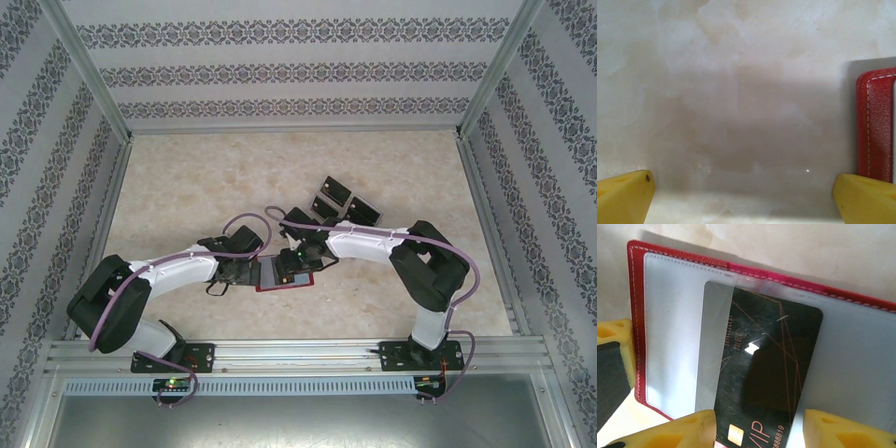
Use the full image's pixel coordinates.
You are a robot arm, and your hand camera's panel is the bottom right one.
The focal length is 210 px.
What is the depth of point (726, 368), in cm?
10.3
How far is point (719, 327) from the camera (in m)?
0.10
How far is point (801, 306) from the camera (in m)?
0.08
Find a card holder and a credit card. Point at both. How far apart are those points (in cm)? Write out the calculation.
Card holder: pixel (635, 322), depth ≈ 12.2 cm
Credit card: pixel (766, 370), depth ≈ 9.4 cm
Gap in the image plane ≈ 8.0 cm
Depth gap = 12.2 − 9.4 = 2.8 cm
Distance = √(gap in the image plane² + depth gap²) = √(8.0² + 2.8²) = 8.5 cm
